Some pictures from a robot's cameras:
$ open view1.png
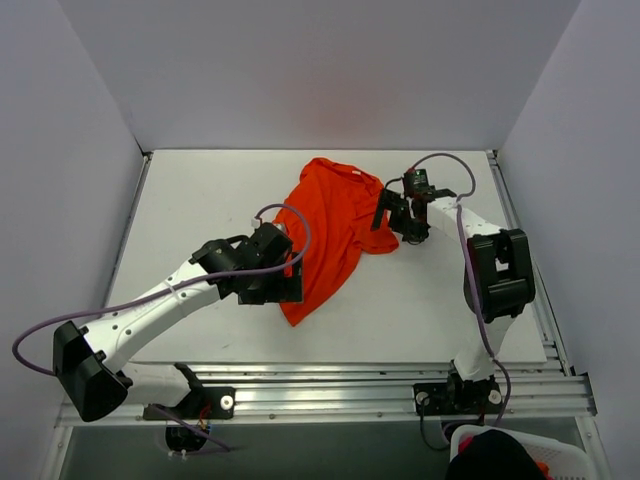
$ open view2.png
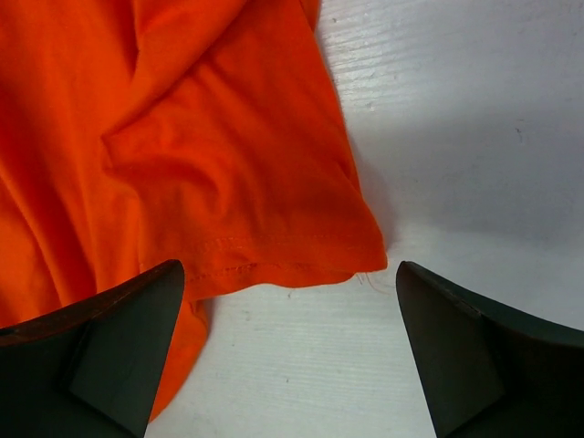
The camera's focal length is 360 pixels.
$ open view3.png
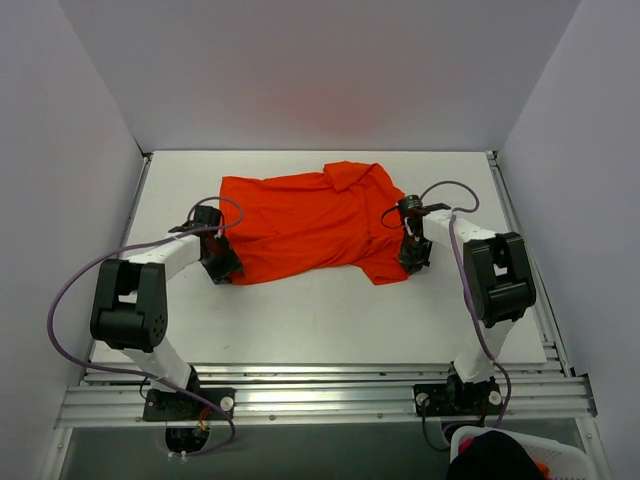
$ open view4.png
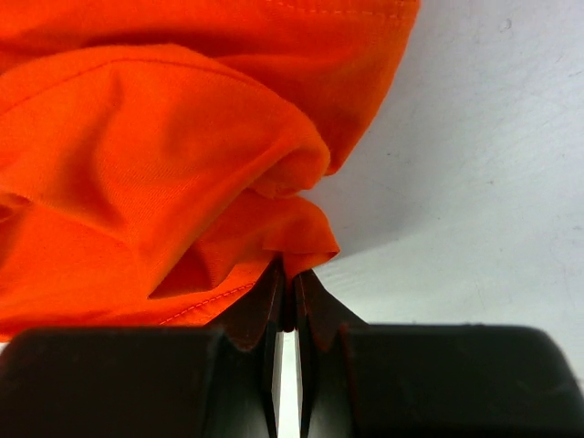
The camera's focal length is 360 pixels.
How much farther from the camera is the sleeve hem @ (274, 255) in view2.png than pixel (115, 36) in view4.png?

9.8 centimeters

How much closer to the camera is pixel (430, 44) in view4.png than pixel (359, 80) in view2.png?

5.1 centimeters

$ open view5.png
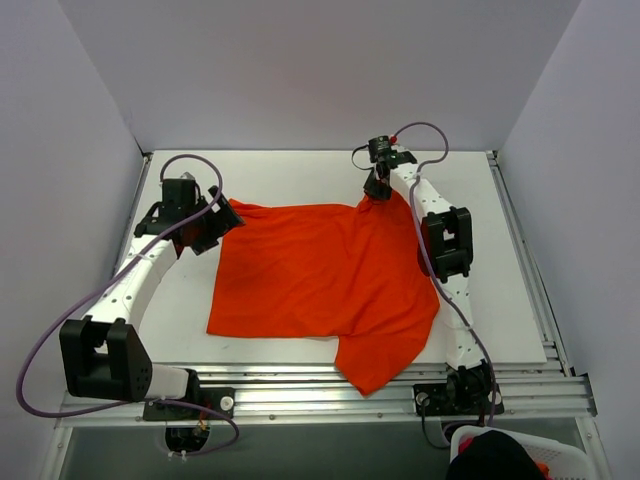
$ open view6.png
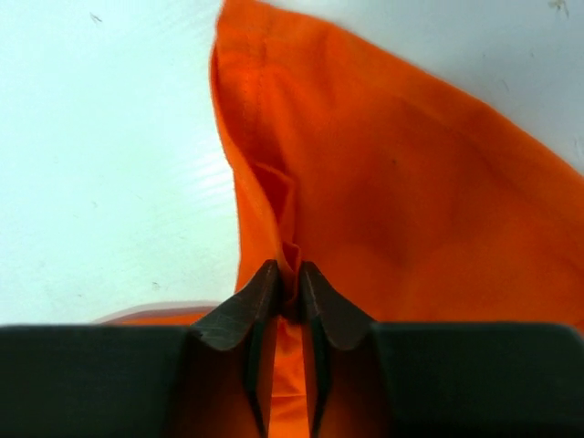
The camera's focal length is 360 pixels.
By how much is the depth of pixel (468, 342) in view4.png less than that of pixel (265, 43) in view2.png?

12.1 centimeters

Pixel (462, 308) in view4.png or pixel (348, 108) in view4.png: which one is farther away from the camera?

pixel (462, 308) in view4.png

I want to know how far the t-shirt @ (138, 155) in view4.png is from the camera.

around 9.1 centimeters

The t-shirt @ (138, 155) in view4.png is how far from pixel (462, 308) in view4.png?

around 15.5 centimeters

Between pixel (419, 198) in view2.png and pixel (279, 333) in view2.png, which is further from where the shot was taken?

pixel (279, 333) in view2.png

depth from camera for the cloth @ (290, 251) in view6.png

around 15.3 centimeters

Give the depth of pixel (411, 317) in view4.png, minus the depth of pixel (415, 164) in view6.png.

2.7 centimeters

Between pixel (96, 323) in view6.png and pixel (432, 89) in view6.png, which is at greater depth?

pixel (96, 323) in view6.png

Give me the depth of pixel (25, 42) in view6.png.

around 16.1 centimeters

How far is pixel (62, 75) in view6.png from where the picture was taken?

around 16.3 centimeters

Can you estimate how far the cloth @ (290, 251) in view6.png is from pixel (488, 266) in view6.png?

around 8.3 centimeters

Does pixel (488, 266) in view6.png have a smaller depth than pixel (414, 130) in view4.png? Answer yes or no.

no

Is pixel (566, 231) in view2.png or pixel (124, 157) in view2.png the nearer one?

pixel (566, 231) in view2.png

